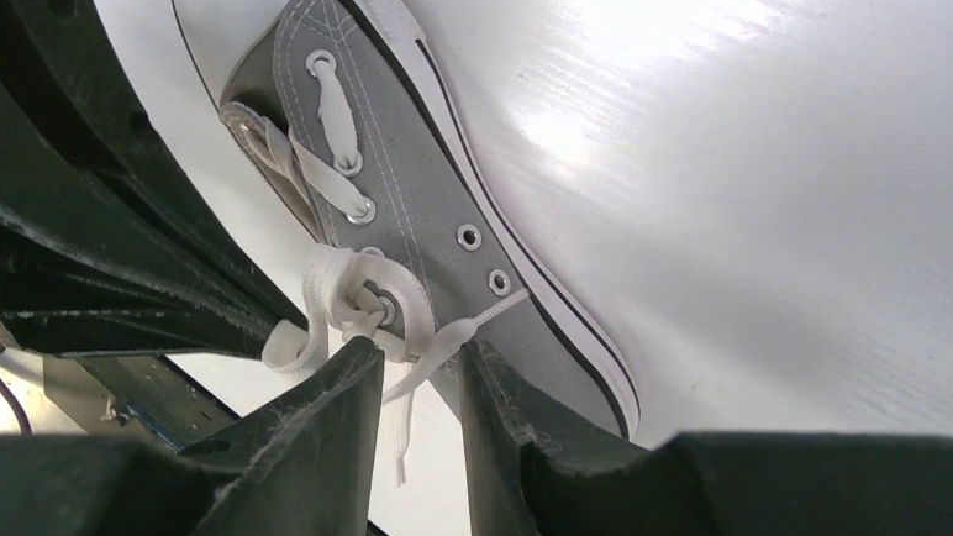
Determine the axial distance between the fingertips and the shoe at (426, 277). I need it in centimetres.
2.9
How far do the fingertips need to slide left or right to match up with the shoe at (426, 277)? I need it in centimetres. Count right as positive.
0.2
